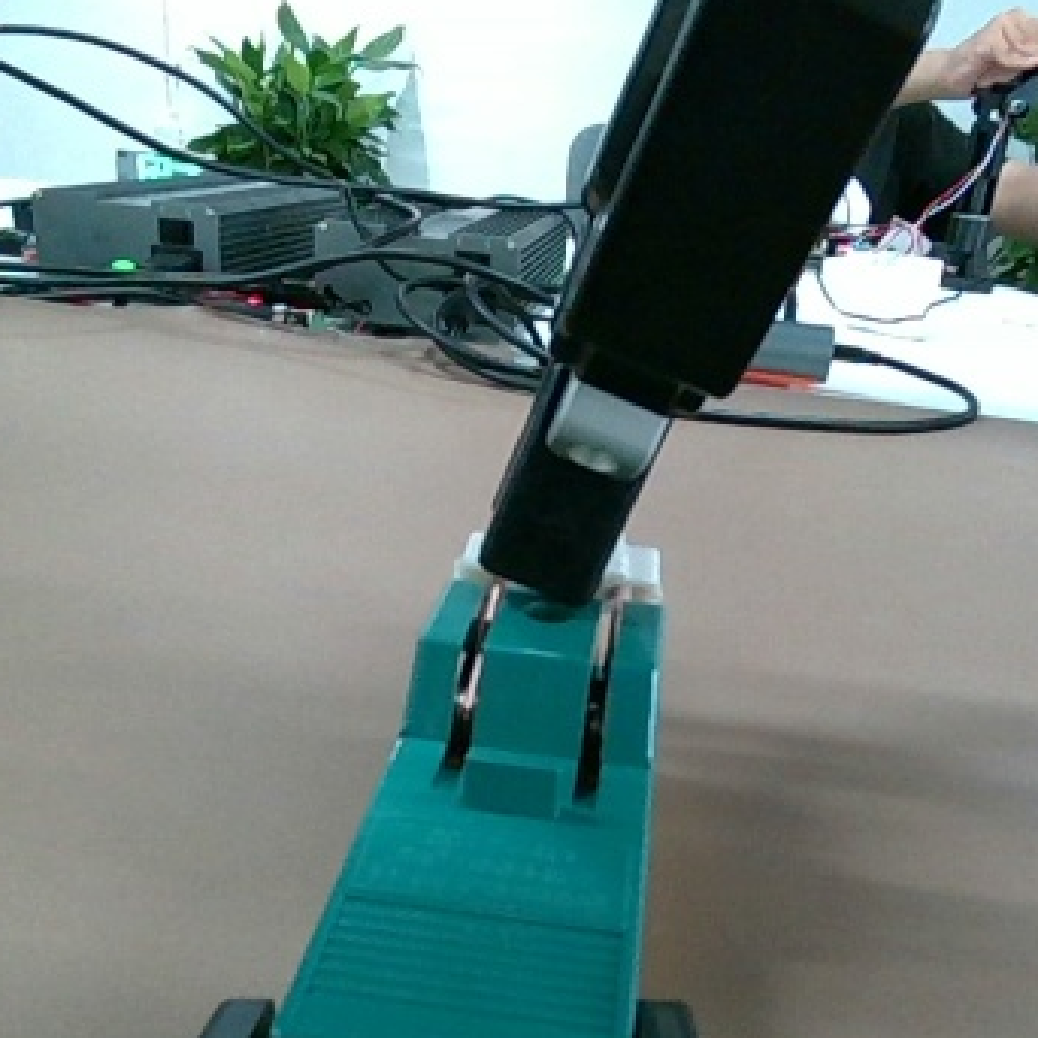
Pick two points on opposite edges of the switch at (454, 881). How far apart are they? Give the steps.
Physical size ≈ 4.3 cm
Endpoints: (342, 871), (646, 898)
Size in pixels = √((646 - 342)² + (898 - 871)²) = 305 px
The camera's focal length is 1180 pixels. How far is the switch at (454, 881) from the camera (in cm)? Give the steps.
Distance from the camera = focal length × physical size / size in pixels = 1180 × 4.3 / 305 = 16.6 cm
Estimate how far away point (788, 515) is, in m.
0.426
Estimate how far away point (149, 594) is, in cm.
32.0
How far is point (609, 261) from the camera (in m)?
0.169
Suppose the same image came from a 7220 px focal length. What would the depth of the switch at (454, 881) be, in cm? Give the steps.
Distance from the camera = focal length × physical size / size in pixels = 7220 × 4.3 / 305 = 101.8 cm
